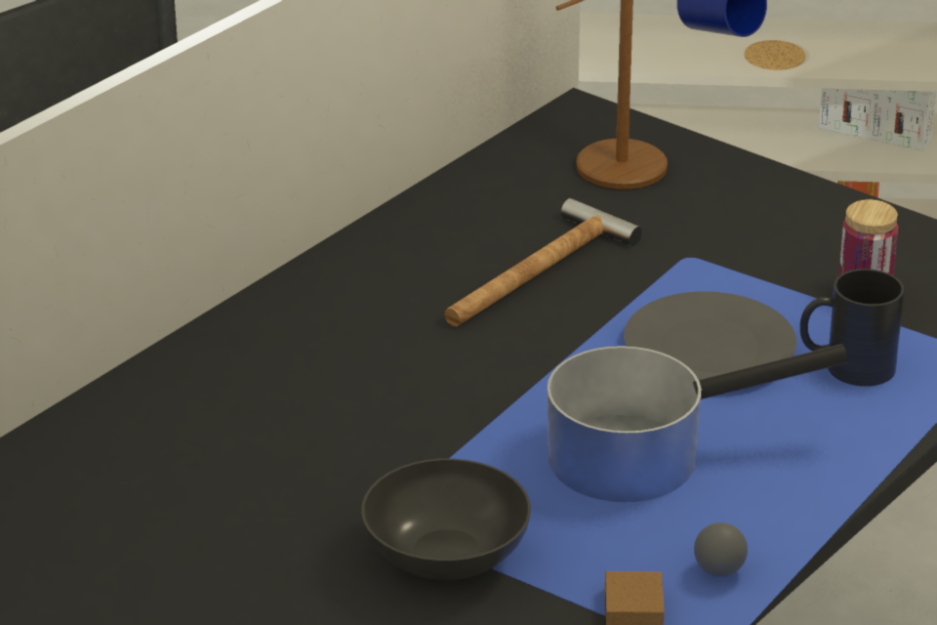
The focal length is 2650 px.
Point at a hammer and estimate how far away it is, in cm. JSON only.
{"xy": [547, 257], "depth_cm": 330.7}
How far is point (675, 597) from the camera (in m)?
2.772
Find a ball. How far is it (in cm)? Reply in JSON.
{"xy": [720, 549], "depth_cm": 276.6}
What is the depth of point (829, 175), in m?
4.110
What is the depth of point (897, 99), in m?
4.133
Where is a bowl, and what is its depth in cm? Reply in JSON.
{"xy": [446, 518], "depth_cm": 287.6}
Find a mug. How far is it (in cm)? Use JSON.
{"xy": [862, 325], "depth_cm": 305.6}
